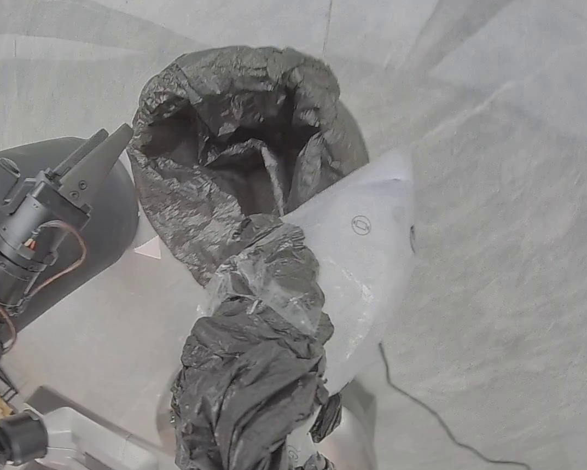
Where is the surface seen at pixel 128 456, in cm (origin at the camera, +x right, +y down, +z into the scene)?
(-22.2, 30.4, 27.3)

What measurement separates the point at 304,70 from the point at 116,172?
465 mm

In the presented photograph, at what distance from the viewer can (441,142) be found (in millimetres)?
426

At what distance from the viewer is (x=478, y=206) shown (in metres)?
0.444

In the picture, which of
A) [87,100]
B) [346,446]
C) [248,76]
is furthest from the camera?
[87,100]

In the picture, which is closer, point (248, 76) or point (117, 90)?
point (248, 76)

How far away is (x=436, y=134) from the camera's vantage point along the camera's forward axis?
0.424 meters

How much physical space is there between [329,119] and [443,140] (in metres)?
0.283

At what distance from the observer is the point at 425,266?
49.9 cm

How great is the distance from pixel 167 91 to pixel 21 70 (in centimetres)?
70.3

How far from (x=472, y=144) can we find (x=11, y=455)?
0.847 m

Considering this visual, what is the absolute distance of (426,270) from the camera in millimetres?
501

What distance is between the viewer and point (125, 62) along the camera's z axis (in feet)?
1.521

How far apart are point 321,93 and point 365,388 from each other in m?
0.646

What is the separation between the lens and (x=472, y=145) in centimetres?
41.6

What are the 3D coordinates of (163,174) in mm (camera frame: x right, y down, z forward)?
(-136, -69, 285)

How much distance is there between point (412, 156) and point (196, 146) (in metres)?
0.325

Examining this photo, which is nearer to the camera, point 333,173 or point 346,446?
point 333,173

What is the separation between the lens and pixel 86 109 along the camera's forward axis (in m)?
0.513

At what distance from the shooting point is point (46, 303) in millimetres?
372

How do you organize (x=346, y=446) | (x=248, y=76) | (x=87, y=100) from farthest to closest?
(x=87, y=100)
(x=346, y=446)
(x=248, y=76)

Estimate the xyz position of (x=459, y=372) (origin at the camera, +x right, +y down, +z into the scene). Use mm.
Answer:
(385, 283, 555)

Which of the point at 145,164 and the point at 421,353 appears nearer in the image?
the point at 145,164
